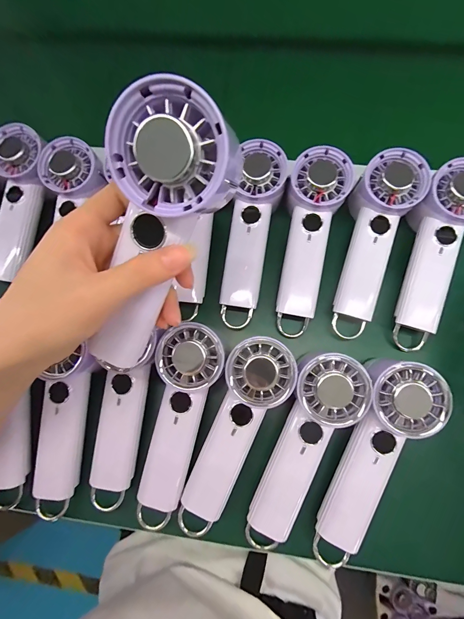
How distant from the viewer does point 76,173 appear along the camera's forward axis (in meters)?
0.318

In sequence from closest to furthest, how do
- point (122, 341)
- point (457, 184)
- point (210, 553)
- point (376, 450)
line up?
point (122, 341) < point (376, 450) < point (457, 184) < point (210, 553)

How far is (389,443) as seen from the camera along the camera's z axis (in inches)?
10.38

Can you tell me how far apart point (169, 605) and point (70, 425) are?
191 millimetres

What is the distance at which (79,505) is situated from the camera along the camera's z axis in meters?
0.295

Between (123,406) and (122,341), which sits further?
(123,406)

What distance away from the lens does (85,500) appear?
0.298 metres

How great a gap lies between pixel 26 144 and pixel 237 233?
0.834 feet

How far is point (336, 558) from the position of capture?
26.6 centimetres

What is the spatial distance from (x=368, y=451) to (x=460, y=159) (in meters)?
0.296

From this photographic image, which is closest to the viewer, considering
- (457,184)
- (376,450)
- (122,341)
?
(122,341)

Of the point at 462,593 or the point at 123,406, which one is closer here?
the point at 123,406

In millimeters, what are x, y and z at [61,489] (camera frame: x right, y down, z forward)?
(-163, 172, 286)

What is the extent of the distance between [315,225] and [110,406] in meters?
0.274

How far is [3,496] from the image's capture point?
0.298 metres

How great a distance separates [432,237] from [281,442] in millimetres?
255

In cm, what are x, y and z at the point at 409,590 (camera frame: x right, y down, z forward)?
(47.9, 75.5, 80.7)

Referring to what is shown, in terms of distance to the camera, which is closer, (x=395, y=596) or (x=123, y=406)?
(x=123, y=406)

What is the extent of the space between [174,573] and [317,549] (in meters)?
0.161

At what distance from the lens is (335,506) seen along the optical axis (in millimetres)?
268

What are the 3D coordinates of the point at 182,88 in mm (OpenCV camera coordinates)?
(-23, -103, 139)

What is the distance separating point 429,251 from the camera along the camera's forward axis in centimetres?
30.6

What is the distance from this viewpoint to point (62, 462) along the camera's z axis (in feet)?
0.946
